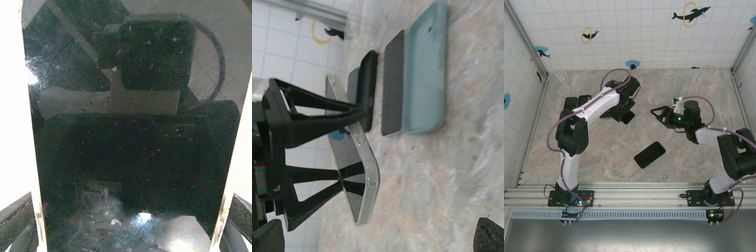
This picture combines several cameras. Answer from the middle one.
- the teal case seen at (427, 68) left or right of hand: right
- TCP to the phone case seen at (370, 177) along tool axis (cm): 8.6
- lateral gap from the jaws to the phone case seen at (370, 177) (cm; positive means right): -0.6
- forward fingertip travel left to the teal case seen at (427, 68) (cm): 24.8
